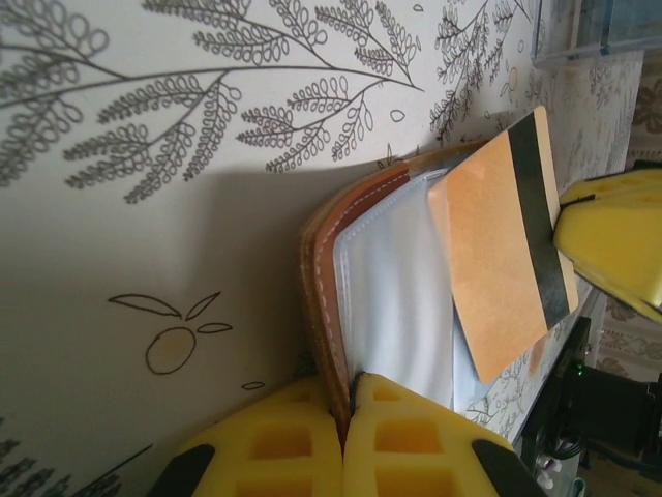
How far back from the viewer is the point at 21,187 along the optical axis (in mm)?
47

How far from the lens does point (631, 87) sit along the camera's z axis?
1.401ft

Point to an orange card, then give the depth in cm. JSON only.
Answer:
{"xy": [491, 260], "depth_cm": 12.9}

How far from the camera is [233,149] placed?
68 mm

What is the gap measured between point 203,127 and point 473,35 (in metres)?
0.103

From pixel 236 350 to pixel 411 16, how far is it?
0.293 ft

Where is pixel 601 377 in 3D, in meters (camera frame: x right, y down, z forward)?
(0.239, 0.115, 0.357)

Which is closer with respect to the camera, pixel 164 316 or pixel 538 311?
pixel 164 316

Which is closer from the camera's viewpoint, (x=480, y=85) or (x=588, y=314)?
(x=480, y=85)

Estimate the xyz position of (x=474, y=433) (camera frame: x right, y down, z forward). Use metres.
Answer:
(0.023, 0.030, 0.064)

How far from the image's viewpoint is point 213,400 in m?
0.074

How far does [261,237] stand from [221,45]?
3.3 centimetres

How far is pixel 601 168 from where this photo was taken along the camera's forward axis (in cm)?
37.1

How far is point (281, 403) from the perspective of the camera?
0.077 meters

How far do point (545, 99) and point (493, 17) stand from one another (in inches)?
3.17

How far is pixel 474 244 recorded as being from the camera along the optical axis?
12.4 cm

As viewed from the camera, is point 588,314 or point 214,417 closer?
point 214,417

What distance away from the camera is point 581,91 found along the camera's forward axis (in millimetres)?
257
